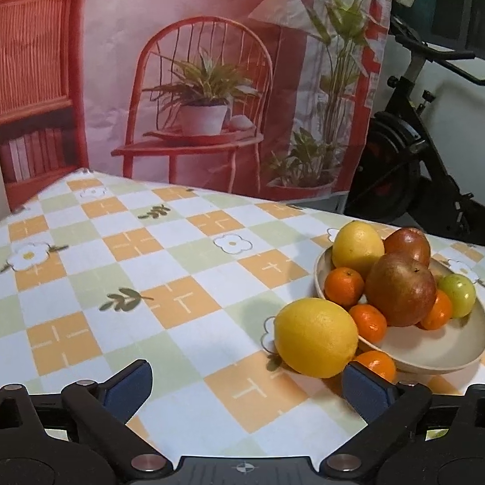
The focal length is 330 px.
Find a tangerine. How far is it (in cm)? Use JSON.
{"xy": [342, 284], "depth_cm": 29.3}
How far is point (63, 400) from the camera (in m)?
0.09
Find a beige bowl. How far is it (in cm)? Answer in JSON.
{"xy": [446, 350], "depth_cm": 27.3}
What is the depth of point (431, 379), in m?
0.25
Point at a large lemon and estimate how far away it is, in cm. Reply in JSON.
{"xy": [315, 334], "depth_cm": 21.8}
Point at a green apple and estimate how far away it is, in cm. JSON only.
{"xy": [458, 288], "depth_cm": 29.3}
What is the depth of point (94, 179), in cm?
50.1
